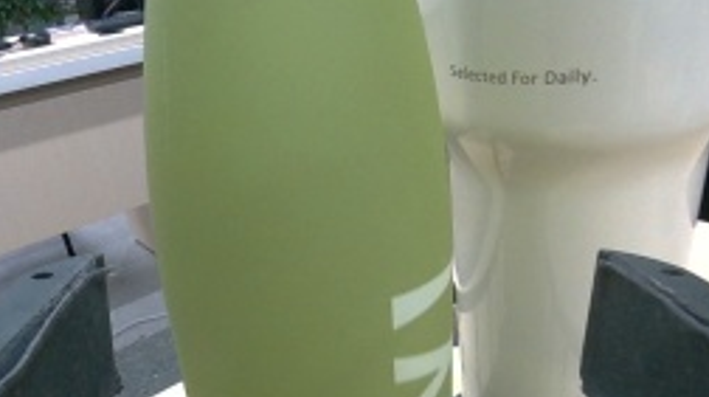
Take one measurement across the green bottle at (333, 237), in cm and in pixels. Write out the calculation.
True span ≈ 6.1 cm
Edge pixels: (157, 242), (450, 234)
Apparent span = sqrt((450 - 157)^2 + (242 - 234)^2) = 293 px
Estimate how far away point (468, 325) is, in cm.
23.6
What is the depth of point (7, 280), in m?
2.016
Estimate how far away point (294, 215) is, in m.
0.110
